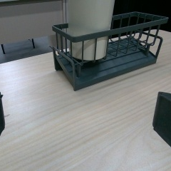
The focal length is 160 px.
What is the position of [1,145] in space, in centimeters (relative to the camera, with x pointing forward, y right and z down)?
(19.7, -11.4, 8.2)

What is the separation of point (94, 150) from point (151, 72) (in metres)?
0.246

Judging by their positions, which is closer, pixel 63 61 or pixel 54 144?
pixel 54 144

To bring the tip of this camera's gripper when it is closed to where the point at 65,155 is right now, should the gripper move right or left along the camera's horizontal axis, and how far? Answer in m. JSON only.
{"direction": "left", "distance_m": 0.020}

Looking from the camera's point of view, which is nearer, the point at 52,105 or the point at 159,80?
the point at 52,105

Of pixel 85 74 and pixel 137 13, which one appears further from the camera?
pixel 137 13

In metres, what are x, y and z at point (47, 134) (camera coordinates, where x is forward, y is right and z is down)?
(0.217, -0.055, 0.070)

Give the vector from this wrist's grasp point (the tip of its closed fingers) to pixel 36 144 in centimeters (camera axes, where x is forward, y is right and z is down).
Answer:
(8.8, -6.2, 7.3)

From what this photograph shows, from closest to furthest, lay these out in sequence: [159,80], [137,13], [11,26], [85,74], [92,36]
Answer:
[92,36] → [85,74] → [159,80] → [137,13] → [11,26]

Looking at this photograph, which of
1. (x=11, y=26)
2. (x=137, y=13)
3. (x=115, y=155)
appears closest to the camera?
(x=115, y=155)

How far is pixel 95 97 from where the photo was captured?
0.290 m

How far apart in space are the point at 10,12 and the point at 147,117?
1462mm

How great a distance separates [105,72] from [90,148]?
17.3cm

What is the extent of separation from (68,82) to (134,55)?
7.11 inches

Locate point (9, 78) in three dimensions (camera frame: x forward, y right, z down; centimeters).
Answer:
(33.9, -17.6, -1.7)

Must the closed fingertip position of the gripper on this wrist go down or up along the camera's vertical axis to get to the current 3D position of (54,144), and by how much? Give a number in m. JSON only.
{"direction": "down", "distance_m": 0.072}

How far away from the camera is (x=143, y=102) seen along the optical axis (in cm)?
28.1

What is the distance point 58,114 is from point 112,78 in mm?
151

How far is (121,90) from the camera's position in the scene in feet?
1.018

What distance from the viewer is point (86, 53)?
0.957ft

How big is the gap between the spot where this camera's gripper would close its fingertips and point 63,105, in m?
0.162

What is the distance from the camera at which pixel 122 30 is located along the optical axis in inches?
11.45

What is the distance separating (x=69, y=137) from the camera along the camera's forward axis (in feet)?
0.706

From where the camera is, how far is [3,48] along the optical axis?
6.525 ft

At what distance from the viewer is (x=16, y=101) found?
272 mm

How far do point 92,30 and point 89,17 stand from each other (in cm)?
2.3

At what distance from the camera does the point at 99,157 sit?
19.3cm
